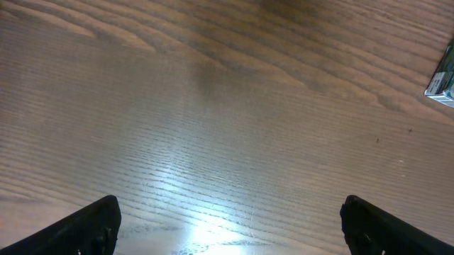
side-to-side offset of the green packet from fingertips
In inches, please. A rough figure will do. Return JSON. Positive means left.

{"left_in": -9}

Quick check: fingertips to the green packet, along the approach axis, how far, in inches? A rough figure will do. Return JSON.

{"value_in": 6}

